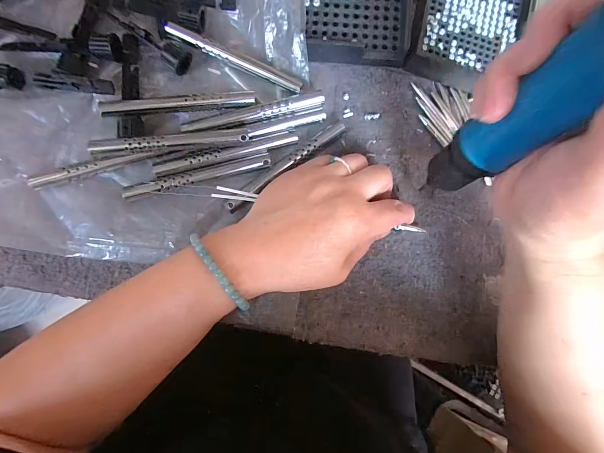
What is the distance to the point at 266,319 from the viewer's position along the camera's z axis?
0.813ft

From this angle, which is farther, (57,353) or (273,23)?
(273,23)

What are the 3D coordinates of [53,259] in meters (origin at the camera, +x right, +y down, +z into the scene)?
(-0.182, 0.024, 0.237)

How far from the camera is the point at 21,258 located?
0.772 ft

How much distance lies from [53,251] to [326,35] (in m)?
0.260

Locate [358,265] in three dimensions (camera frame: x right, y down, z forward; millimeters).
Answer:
(45, 31, 254)

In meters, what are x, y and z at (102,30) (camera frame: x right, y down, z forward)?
(-0.147, -0.144, 0.238)

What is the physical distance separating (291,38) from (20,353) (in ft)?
0.921

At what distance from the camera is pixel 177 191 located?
23.9 cm

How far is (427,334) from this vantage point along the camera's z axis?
0.846 ft

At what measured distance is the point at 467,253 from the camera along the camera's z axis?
26.5 centimetres

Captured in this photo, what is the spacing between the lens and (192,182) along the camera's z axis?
240 mm

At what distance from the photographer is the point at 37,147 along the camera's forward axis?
0.756ft

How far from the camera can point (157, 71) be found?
0.247m

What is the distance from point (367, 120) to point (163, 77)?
16.2 centimetres

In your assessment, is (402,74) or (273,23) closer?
(273,23)

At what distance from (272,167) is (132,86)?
0.121 meters

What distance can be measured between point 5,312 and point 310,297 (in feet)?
2.369

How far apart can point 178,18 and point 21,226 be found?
0.620 ft

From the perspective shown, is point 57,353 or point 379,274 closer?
point 57,353

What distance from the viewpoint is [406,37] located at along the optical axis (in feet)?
0.822
